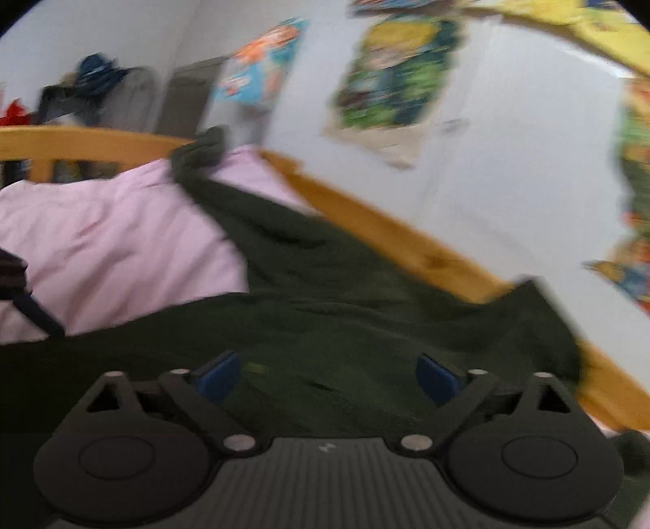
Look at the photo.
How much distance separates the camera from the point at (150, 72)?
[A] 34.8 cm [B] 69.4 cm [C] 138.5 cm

C

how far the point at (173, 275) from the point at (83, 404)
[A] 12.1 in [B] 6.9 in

A

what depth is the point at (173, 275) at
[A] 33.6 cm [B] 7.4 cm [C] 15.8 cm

A

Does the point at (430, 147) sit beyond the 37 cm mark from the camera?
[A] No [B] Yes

B

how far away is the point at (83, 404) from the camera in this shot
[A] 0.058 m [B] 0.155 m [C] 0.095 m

A

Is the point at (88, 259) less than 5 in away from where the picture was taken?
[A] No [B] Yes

A

